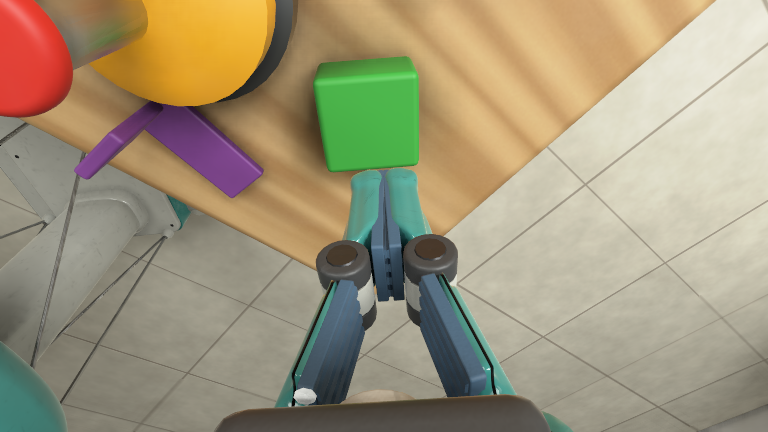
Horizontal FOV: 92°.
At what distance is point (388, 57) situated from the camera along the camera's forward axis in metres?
0.237

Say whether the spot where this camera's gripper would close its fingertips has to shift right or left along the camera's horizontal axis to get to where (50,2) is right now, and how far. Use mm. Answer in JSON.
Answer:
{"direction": "left", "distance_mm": 91}

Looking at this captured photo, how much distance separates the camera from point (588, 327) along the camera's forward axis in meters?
1.736

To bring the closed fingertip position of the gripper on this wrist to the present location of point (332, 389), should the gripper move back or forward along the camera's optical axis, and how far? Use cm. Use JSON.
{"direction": "back", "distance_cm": 5.4}

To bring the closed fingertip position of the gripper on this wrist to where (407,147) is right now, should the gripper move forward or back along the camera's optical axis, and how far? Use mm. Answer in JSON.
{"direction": "forward", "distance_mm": 94}

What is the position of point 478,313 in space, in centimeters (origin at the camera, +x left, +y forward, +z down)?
(-41.4, 162.7, 42.7)

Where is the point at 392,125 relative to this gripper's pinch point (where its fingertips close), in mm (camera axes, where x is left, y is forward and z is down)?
(-4, 85, -54)

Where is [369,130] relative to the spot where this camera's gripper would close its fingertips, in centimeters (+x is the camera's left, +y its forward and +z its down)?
(1.0, 8.6, -5.1)

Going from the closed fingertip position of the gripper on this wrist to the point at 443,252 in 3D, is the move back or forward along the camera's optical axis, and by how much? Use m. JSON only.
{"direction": "back", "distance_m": 0.037}

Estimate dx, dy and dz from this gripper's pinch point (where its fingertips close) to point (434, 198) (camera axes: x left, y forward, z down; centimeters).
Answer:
(-4.0, 16.7, -1.4)

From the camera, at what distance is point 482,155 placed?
28.2cm

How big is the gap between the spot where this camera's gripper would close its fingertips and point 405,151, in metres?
0.105

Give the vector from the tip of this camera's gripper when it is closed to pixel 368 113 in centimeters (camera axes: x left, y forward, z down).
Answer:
(1.0, 8.0, -6.0)

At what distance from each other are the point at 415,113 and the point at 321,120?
0.182 ft

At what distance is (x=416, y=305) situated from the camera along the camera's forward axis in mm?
106

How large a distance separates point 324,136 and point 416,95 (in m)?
0.059

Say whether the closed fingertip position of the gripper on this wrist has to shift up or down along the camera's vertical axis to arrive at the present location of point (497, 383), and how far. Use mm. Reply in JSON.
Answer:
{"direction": "down", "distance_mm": 34}

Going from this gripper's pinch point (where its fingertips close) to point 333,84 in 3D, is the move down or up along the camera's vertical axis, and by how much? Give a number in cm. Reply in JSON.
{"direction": "up", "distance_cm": 7.3}

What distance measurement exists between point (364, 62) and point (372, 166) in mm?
63

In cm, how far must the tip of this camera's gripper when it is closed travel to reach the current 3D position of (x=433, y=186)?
16.6
